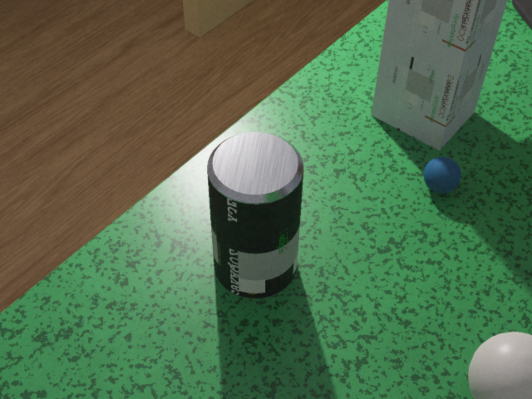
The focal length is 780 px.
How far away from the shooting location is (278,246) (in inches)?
21.70

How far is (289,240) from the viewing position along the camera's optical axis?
55.7 centimetres

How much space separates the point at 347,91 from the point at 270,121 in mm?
86

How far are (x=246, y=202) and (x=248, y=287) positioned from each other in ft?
0.32

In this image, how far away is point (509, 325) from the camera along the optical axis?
586mm

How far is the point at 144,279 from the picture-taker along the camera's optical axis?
0.61 metres

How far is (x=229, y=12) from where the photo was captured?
85.25 inches

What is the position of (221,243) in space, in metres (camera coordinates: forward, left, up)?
(0.559, 0.032, -0.032)

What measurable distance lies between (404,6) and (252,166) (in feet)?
0.68

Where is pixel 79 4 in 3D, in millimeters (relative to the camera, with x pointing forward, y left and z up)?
(2214, 532, 556)

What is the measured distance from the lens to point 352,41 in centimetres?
80.4

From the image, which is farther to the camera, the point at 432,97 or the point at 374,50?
the point at 374,50

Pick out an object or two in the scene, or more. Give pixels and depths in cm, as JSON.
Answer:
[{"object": "can", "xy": [255, 213], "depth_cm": 51.5}]

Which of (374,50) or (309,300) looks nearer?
(309,300)

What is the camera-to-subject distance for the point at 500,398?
0.50 meters

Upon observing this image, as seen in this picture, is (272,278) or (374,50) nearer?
(272,278)

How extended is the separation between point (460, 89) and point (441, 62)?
0.03 m

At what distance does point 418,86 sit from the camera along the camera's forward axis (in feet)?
2.20
